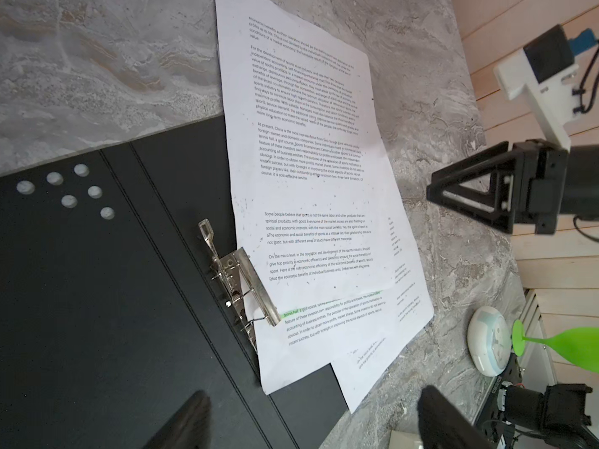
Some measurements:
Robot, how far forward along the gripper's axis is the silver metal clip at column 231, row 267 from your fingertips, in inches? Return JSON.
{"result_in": 5}

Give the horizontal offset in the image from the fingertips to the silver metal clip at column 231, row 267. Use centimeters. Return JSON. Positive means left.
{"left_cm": 7}

